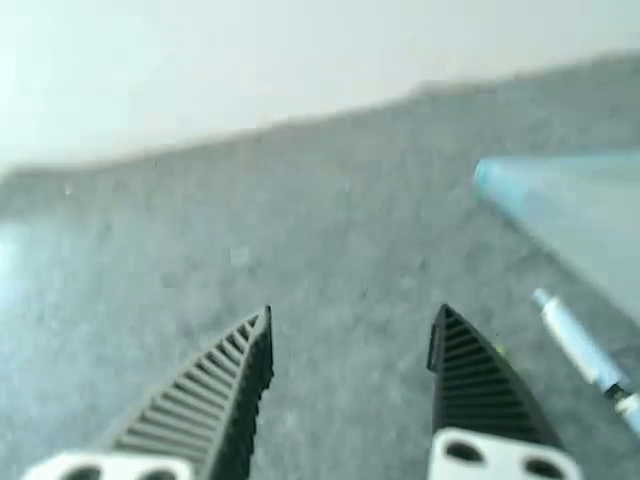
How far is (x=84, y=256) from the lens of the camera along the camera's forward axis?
0.344 m

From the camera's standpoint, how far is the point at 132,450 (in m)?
0.076

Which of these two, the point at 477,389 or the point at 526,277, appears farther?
the point at 526,277

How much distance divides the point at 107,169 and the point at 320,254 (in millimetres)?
243

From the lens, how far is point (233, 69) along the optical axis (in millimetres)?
432

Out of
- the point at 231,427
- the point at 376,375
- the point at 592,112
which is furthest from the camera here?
the point at 592,112

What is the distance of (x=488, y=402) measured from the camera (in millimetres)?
85

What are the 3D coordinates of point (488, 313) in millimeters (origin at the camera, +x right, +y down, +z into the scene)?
(88, 36, 235)

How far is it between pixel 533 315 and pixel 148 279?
24.0 centimetres

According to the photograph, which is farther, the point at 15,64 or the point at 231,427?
the point at 15,64

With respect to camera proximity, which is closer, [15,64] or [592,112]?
[592,112]

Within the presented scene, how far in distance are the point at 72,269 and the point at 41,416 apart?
11.3 cm

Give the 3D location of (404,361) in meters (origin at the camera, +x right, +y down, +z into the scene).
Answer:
(0.044, 0.060, 0.231)

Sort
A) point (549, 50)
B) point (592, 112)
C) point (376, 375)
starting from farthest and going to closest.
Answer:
point (549, 50)
point (592, 112)
point (376, 375)

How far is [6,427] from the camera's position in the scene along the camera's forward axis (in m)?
0.265

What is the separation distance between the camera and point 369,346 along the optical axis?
9.49 inches

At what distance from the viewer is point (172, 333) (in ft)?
0.914

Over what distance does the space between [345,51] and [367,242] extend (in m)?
0.221

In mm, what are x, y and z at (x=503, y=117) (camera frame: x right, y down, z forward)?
(133, -90, 325)

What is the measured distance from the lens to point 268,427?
22.9 centimetres

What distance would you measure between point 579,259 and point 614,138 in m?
0.100

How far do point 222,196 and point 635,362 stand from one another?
27.6 centimetres

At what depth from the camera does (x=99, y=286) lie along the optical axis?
1.049ft
